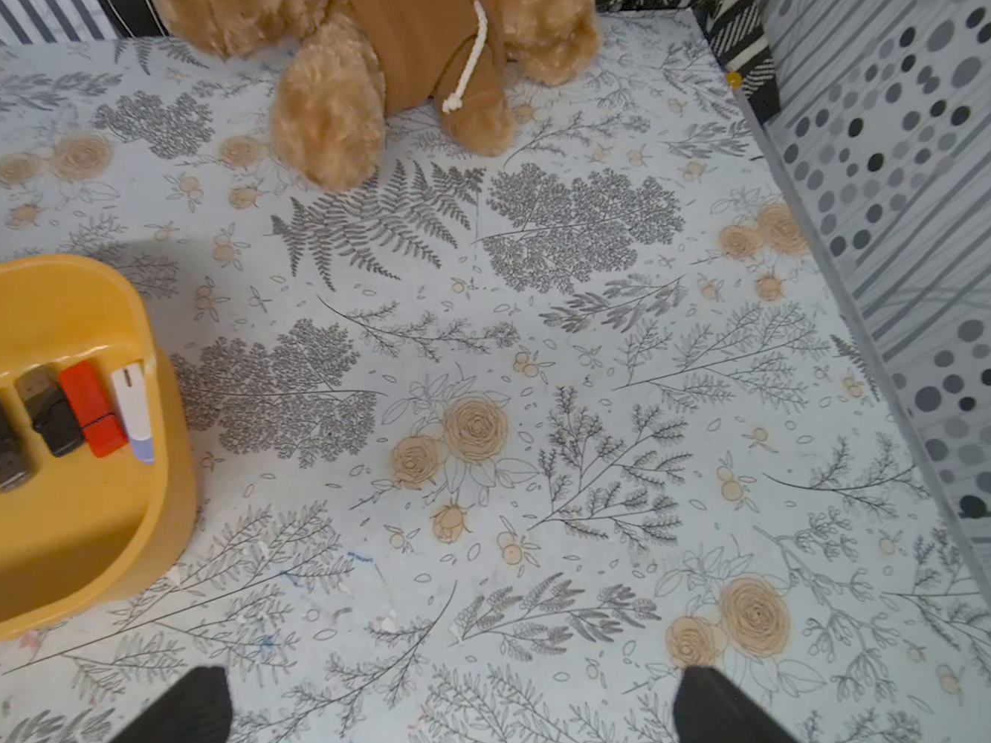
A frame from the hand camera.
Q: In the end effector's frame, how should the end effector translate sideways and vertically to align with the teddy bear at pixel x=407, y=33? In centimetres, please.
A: Move 3.2 cm left and 14.6 cm up.
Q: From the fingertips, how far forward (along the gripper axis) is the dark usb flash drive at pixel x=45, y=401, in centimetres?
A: 18.6 cm or so.
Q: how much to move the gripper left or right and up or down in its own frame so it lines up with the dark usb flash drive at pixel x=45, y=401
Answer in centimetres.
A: Move 22.9 cm left and 3.3 cm down.
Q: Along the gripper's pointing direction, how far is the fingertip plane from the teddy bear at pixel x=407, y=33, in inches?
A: 12.8 in ahead.
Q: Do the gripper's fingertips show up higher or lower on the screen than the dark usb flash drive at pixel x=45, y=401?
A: In the photo, the gripper's fingertips appear lower than the dark usb flash drive at pixel x=45, y=401.
